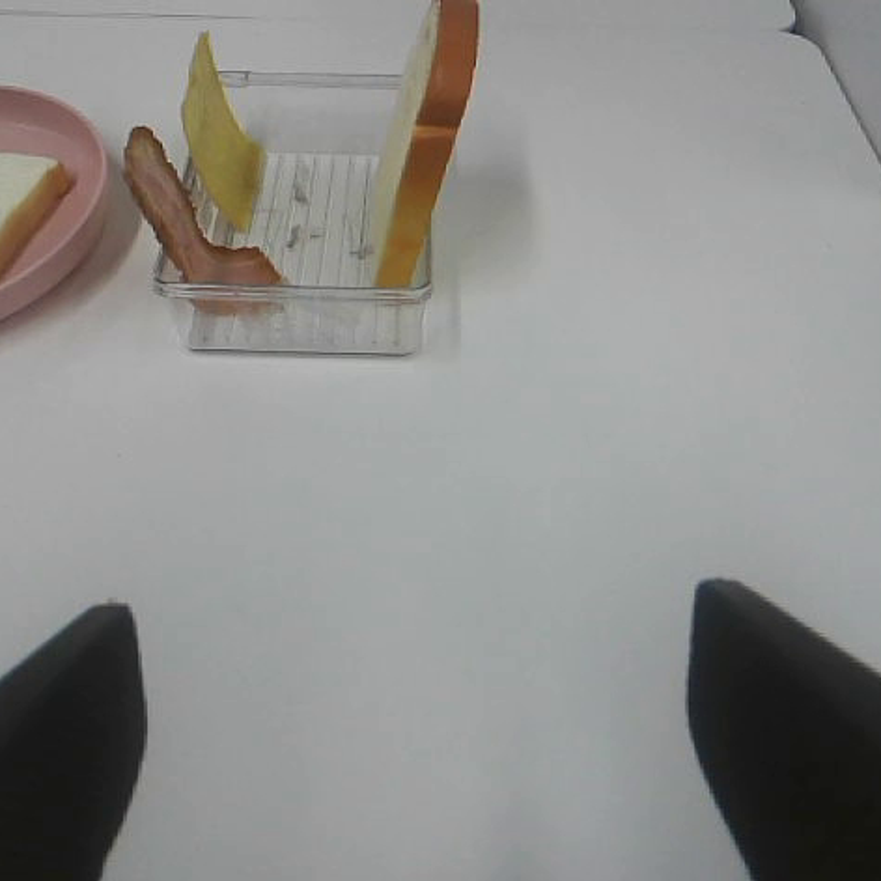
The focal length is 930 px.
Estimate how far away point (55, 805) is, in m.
0.09
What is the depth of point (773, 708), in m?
0.10
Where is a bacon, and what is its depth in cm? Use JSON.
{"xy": [204, 262], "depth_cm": 45.5}
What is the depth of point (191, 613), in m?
0.38
